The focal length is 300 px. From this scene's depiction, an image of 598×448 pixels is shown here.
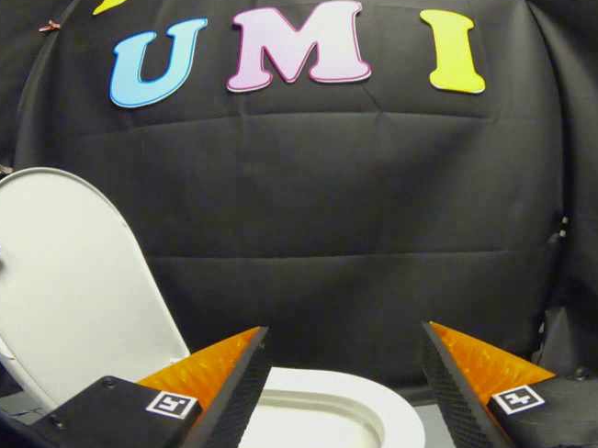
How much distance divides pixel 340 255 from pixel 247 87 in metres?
0.53

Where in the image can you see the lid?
(63, 282)

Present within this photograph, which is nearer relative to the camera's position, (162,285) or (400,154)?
(400,154)

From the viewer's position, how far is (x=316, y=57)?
64.8cm

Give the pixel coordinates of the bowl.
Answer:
[394,442]

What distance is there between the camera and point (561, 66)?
50.0 centimetres

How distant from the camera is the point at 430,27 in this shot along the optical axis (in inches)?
23.43

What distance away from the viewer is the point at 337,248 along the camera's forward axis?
0.70 metres

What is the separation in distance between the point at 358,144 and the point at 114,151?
2.201 ft

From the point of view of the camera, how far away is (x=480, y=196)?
0.65 metres

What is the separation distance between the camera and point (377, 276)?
2.303 ft

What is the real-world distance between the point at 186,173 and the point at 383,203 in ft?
1.60

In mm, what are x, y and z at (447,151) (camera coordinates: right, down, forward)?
(358, -205, 648)

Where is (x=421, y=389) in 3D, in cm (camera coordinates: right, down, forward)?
(33.4, 57.2, 71.0)

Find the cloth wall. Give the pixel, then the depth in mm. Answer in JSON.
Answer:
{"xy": [349, 236], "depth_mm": 696}

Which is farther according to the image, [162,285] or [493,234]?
[162,285]

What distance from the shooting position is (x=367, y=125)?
661mm

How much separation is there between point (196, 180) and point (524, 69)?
38.72 inches

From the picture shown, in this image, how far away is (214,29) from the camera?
661 millimetres

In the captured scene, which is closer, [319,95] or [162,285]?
[319,95]
